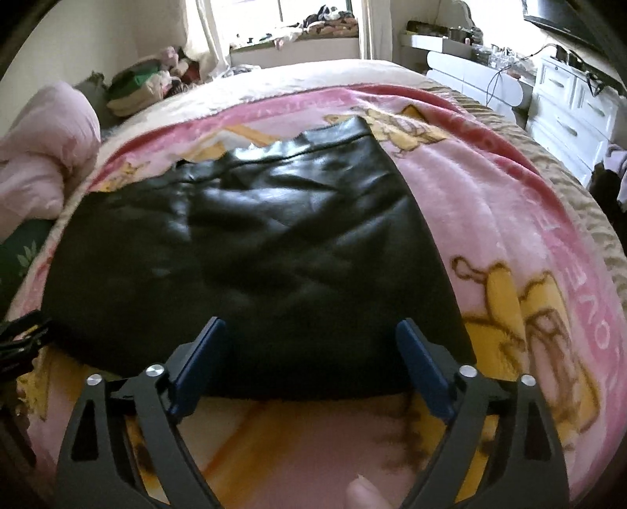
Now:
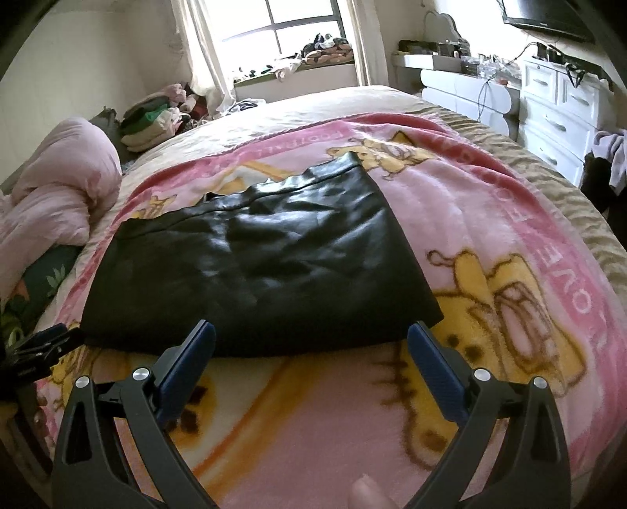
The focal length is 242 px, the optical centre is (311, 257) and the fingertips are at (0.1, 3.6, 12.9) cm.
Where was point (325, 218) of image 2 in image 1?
[322, 202]
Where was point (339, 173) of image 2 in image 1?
[343, 141]
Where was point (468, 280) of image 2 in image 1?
[502, 305]
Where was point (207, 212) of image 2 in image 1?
[170, 184]
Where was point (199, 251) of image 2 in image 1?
[153, 238]
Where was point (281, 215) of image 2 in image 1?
[261, 193]
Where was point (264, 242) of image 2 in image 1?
[235, 232]
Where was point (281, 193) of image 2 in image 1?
[264, 162]
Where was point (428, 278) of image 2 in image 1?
[454, 296]
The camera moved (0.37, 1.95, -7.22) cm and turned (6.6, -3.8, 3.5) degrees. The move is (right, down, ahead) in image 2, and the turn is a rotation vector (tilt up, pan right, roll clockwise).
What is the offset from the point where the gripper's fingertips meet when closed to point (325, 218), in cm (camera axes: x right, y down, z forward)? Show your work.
Match in image 1: (322, 202)
Lens distortion: small
Corrected for the turn = (322, 202) rotated by (-6.6, 3.8, -3.5) degrees = (335, 229)
Parallax in y = 229 - 218 = 11 px
Pixels from centre = 229 - 257 = -28 px
Depth = (focal length * move down - pixels from centre * move ahead) / parallax = (242 * 1.95 - (-28) * (-7.22)) / 11 = (471.9 - 202.16) / 11 = 269.74 / 11 = 24.5 cm
Right of the camera: about 1.4 cm
Down from the camera: about -4.1 cm
From the fingertips = (right, down, depth) - fingertips = (1.4, -4.1, 24.5) - (0.1, 3.6, 12.9) = (1.3, -7.7, 11.6) cm
If I closed now, would that point be between the fingertips? no
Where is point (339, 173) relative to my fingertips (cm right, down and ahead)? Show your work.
Match in image 1: (343, 141)
Lens distortion: small
Corrected for the turn = (343, 141) rotated by (-6.6, 3.8, -3.5) degrees = (352, 171)
Parallax in x = 352 - 339 = 13 px
Pixels from centre = 352 - 311 = 41 px
Depth = (focal length * move right - pixels from centre * move ahead) / parallax = (242 * 0.37 - 41 * (-7.22)) / 13 = (89.54 - (-296.02)) / 13 = 385.56 / 13 = 29.7 cm
Right of the camera: about 3.5 cm
Down from the camera: about -10.9 cm
From the fingertips = (right, down, depth) - fingertips = (3.5, -10.9, 29.7) - (0.1, 3.6, 12.9) = (3.4, -14.5, 16.8) cm
If I closed now, would that point be between the fingertips? no
